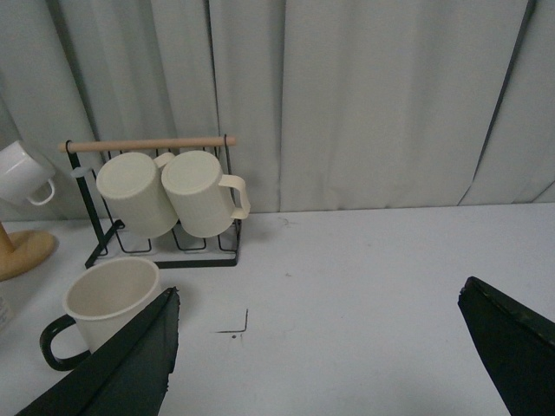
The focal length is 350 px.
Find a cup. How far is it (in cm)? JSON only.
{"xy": [116, 288], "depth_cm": 40.8}
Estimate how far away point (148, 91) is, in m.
0.50
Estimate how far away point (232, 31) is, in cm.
45.1
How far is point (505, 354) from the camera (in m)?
0.08
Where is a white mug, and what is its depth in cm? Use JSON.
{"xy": [195, 182], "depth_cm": 42.1}
